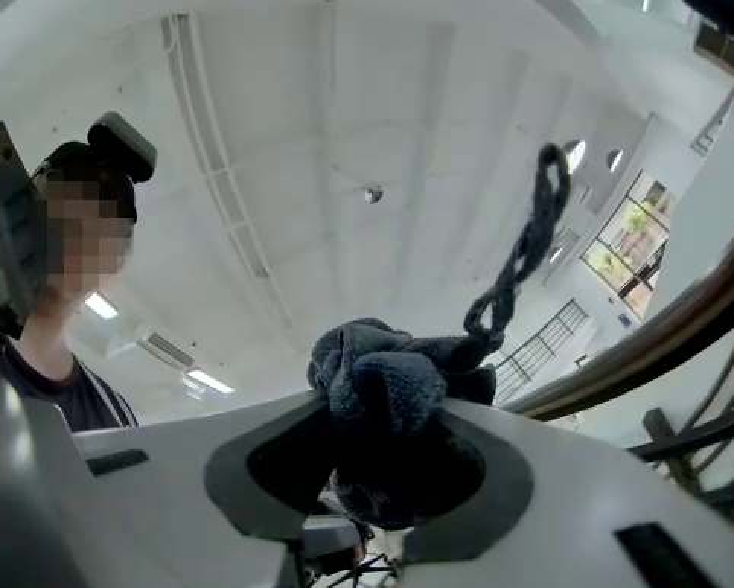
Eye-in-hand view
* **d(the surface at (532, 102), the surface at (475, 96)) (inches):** 46.5
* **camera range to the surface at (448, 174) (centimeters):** 282.7
